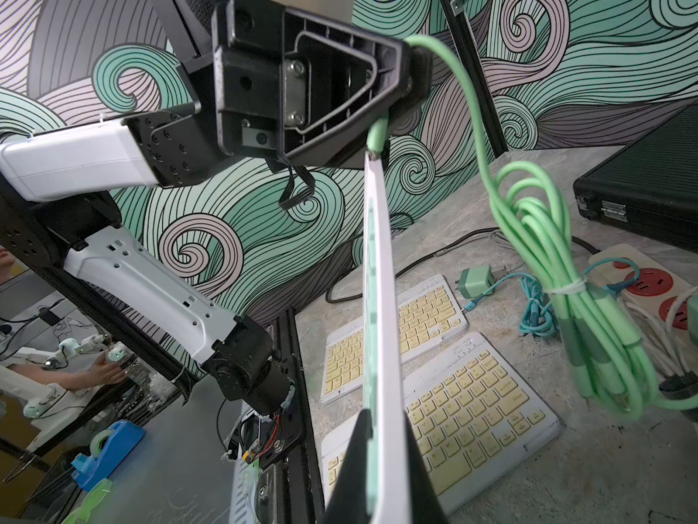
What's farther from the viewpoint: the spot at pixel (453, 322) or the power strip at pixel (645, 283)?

spot at pixel (453, 322)

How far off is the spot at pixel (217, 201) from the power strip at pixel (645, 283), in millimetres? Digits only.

709

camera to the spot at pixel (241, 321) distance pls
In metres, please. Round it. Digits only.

0.45

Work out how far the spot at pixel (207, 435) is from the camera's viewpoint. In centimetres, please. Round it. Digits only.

56

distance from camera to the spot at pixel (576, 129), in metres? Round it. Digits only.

0.60

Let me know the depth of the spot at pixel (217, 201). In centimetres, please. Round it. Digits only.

66

